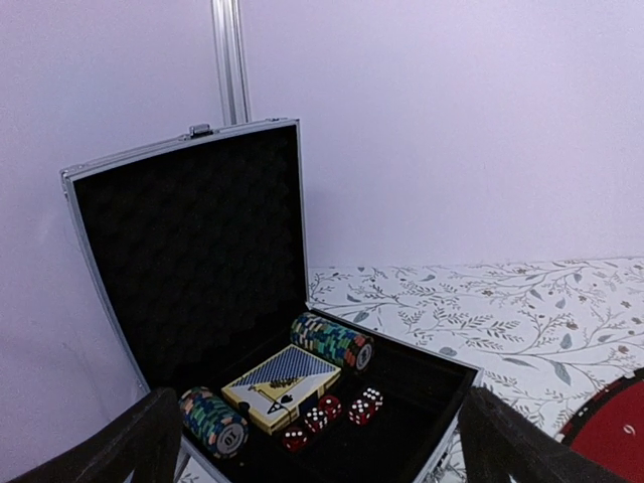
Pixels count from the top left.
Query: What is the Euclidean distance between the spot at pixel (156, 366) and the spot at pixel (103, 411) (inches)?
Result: 2.6 in
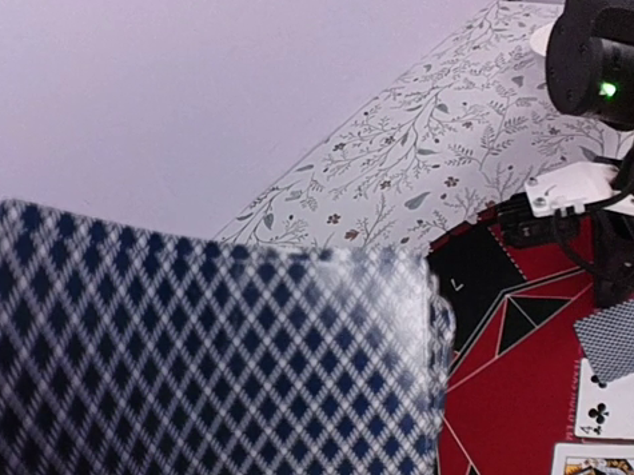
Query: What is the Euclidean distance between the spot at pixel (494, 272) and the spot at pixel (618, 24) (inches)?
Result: 9.9 in
